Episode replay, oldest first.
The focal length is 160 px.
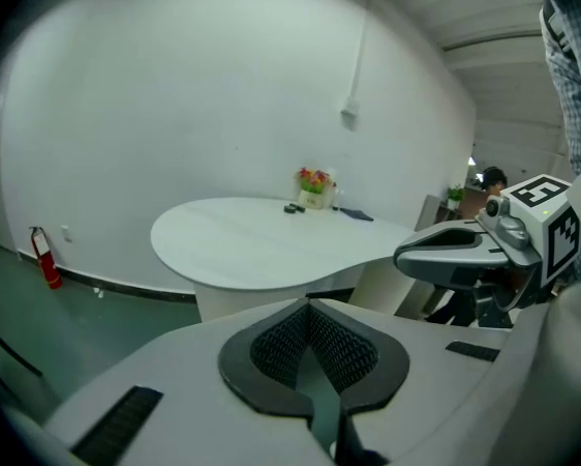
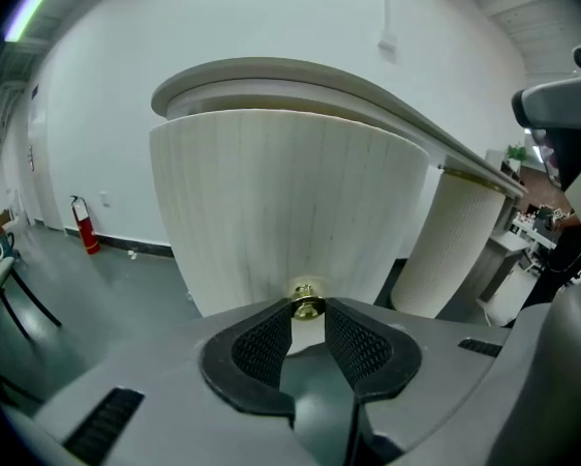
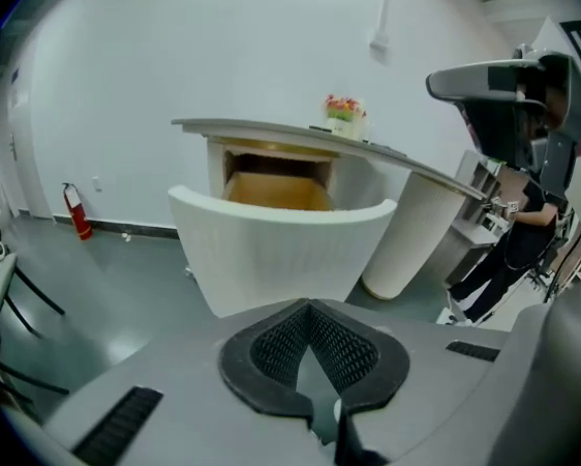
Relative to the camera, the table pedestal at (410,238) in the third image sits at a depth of 604 mm.
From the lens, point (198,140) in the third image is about 667 mm away.
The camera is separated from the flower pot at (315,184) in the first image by 693 mm.
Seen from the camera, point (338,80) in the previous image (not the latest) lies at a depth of 92 mm.
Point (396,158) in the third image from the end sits 854 mm from the camera.
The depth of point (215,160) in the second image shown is 90 mm.
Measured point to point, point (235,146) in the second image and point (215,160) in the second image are 16 mm apart.
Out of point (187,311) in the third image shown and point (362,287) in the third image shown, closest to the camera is point (187,311) in the third image shown.
